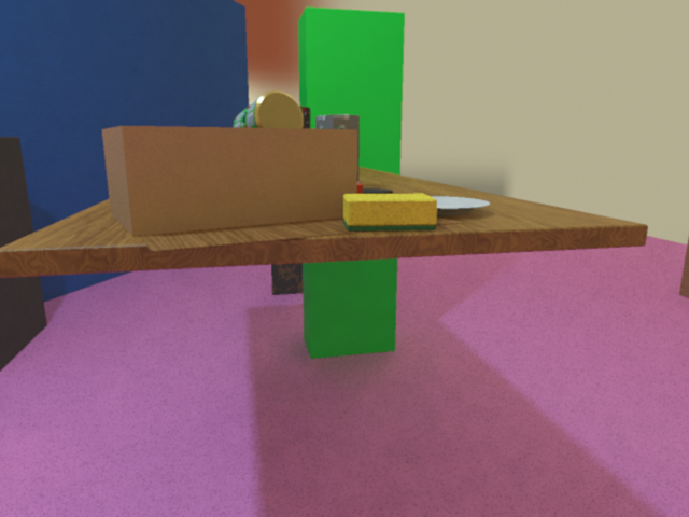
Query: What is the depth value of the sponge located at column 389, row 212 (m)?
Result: 0.58
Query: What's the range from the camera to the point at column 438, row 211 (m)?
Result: 0.70
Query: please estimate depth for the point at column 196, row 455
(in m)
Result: 1.67
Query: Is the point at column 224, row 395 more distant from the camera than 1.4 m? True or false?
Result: True
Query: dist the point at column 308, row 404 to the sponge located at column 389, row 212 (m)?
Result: 1.57
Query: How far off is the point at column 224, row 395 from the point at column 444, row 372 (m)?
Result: 1.00
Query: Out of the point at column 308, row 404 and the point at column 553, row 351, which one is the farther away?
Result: point at column 553, row 351
